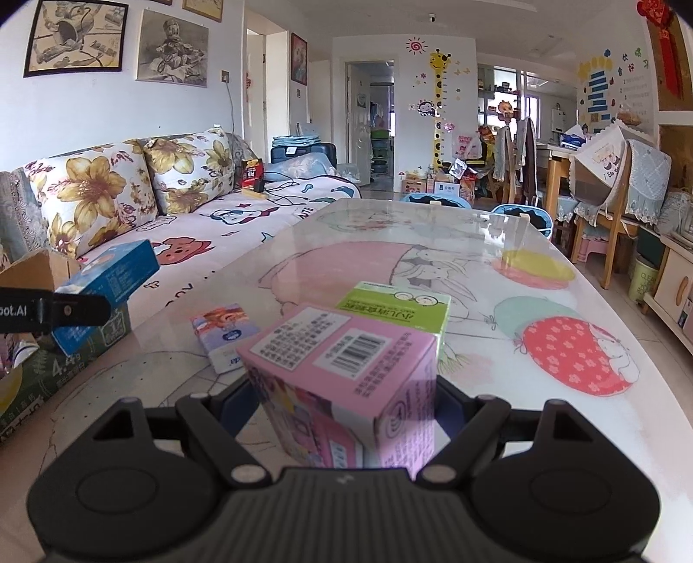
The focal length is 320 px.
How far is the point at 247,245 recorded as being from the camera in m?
0.750

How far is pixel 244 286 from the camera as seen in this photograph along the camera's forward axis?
1.204 feet

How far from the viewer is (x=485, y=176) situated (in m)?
3.315

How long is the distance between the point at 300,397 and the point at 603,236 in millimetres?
2099

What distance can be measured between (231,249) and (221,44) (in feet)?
5.323

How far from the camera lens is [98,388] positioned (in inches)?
7.82

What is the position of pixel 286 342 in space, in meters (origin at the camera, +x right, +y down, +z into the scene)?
(-0.021, 0.014, 0.115)

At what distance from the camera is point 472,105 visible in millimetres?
3047

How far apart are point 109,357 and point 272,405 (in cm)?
22.4

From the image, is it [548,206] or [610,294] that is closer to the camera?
[610,294]

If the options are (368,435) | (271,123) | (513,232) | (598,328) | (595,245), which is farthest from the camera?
(271,123)

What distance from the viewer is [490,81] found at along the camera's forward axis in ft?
10.762

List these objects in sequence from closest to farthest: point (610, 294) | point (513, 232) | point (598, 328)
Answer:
point (598, 328) → point (513, 232) → point (610, 294)

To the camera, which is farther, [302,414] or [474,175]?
[474,175]

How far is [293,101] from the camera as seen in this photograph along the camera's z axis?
2.416 meters

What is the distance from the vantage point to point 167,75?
3.583ft

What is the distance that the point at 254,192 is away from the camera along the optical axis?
134.5cm

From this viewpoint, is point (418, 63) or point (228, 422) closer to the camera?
point (228, 422)

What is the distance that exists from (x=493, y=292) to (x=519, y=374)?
5.92 inches

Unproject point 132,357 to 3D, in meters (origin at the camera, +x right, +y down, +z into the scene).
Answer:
(-0.189, 0.047, 0.240)

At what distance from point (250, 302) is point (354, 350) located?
246mm

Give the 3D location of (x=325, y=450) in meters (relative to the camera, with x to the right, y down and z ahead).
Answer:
(-0.007, 0.052, 0.108)

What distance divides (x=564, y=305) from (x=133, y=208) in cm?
112.9
